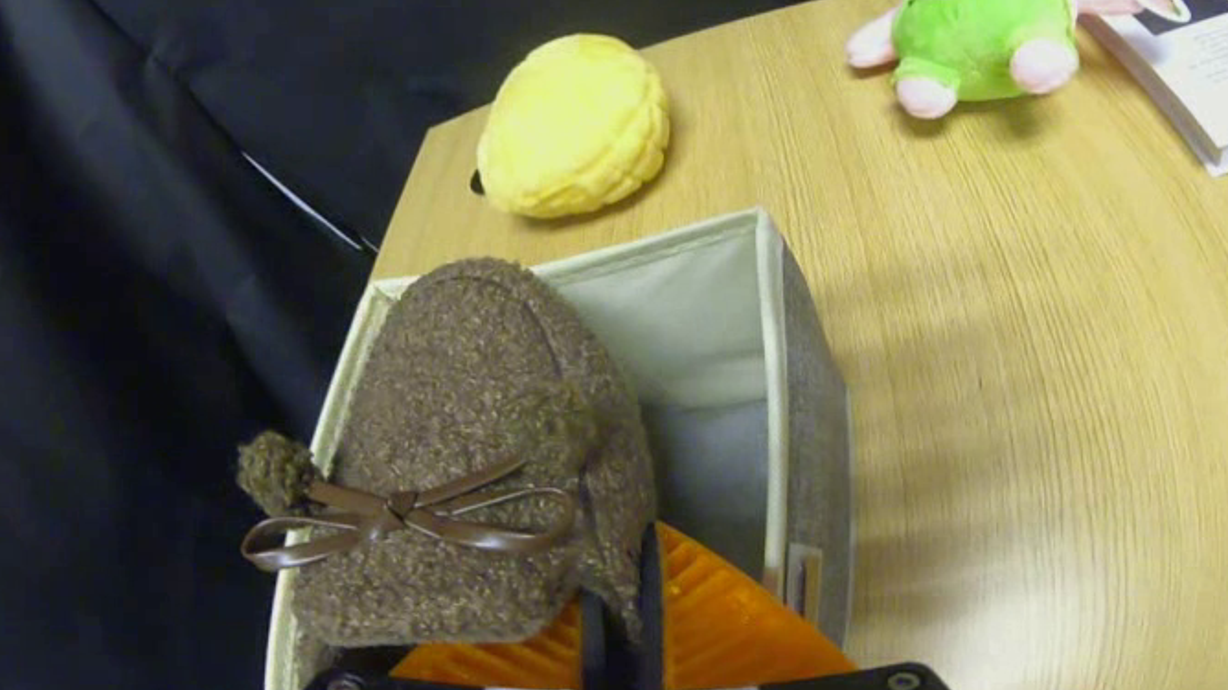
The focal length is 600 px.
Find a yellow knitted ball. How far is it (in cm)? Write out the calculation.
Position in the image: (579, 126)
Opposite edges: (486, 126), (670, 126)
Apparent size = 670 - 486 = 184 px
Physical size ≈ 14.0 cm
Depth = focal length * physical size / apparent size = 600 * 14.0 / 184 = 45.7 cm
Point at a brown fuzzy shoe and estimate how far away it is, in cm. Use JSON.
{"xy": [482, 508], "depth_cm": 11.8}
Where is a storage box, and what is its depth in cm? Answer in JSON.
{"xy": [693, 300], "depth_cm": 23.0}
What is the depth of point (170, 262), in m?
0.659
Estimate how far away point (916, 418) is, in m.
0.288
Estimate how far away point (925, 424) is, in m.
0.283
